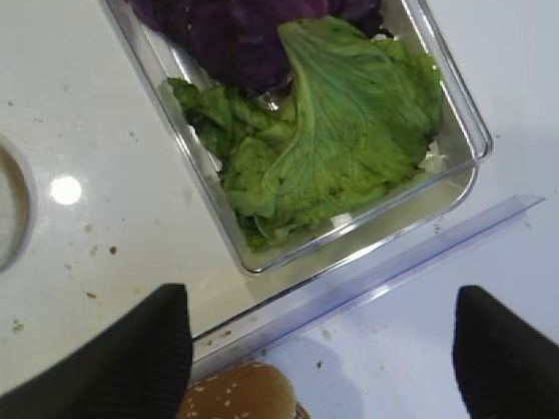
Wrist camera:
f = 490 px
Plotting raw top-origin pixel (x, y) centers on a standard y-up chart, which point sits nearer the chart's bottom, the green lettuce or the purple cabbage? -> the purple cabbage
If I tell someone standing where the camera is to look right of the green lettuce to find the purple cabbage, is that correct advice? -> no
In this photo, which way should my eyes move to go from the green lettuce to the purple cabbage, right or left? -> left
